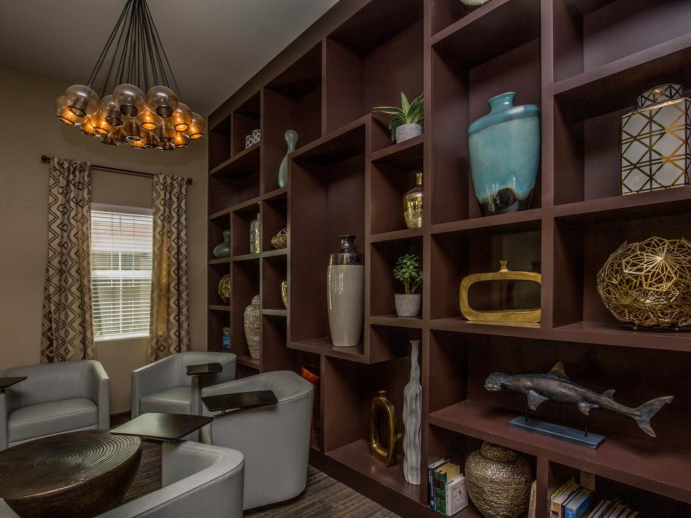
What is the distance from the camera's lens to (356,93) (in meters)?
2.72

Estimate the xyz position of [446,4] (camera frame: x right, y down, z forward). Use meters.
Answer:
(0.52, -1.31, 2.03)

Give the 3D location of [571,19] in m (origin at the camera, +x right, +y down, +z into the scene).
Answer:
(0.95, -1.01, 1.67)

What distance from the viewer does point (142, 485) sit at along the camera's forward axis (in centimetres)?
237

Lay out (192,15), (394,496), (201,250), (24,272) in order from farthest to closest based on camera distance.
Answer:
(201,250) > (24,272) > (192,15) > (394,496)

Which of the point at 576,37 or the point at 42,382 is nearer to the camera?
the point at 576,37

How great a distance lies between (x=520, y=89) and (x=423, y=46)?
63 centimetres

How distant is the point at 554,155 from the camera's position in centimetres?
155

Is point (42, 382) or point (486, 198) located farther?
point (42, 382)

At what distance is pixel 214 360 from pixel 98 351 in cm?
115

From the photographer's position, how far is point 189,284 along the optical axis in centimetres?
405

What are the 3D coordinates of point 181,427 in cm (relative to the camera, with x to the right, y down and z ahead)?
(-73, 75, 175)

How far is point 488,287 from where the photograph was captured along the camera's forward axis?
6.68ft

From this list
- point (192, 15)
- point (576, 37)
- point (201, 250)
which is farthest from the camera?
point (201, 250)

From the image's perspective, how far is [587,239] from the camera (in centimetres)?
172

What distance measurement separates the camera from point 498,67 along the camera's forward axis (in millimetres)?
2048

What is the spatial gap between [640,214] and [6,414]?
3.45 m

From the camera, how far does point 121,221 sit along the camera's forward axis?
3.71m

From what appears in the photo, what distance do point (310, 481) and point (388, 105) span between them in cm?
239

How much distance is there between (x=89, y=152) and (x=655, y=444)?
434cm

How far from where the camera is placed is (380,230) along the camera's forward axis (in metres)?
2.24

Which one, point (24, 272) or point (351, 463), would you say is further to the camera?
point (24, 272)

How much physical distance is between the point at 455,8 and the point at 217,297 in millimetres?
3289
